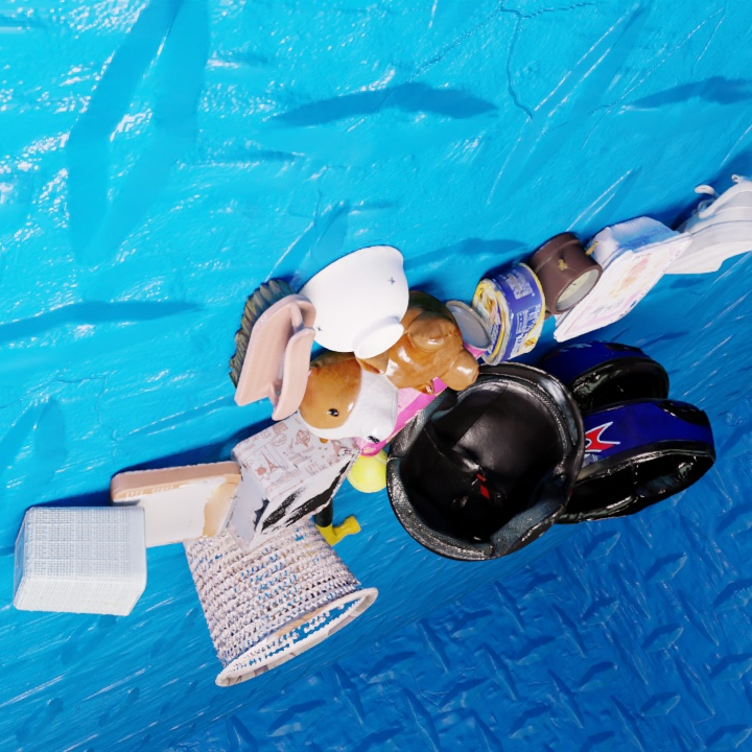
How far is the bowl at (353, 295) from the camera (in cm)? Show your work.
Edges: (363, 248), (363, 358)
Physical span across the line of sight ≈ 10.1 cm
Apparent span = 358 - 248 = 110 px
Focal length ≈ 960 px
Distance from the camera = focal length × physical span / apparent span = 960 × 10.1 / 110 = 88.1 cm
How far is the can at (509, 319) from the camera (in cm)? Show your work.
Edges: (508, 263), (508, 360)
Physical span across the line of sight ≈ 10.8 cm
Apparent span = 360 - 263 = 97 px
Distance from the camera = focal length × physical span / apparent span = 960 × 10.8 / 97 = 106.9 cm
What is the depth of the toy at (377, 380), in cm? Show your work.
Edges: (305, 424), (457, 321)
Physical span across the line of sight ≈ 18.6 cm
Apparent span = √((457 - 305)² + (424 - 321)²) = 184 px
Distance from the camera = focal length × physical span / apparent span = 960 × 18.6 / 184 = 97.0 cm
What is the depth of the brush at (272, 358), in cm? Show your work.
Edges: (295, 291), (271, 417)
Physical span across the line of sight ≈ 11.1 cm
Apparent span = √((295 - 271)² + (417 - 291)²) = 128 px
Distance from the camera = focal length × physical span / apparent span = 960 × 11.1 / 128 = 83.2 cm
